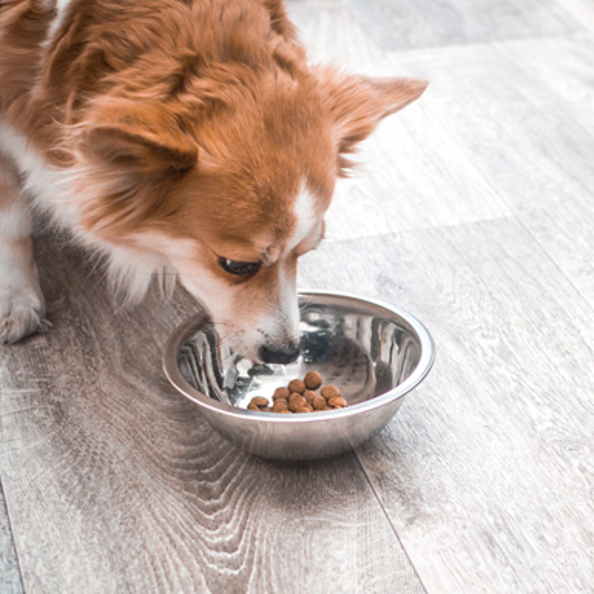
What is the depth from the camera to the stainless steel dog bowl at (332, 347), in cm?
109.1
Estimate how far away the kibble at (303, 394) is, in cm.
107.8
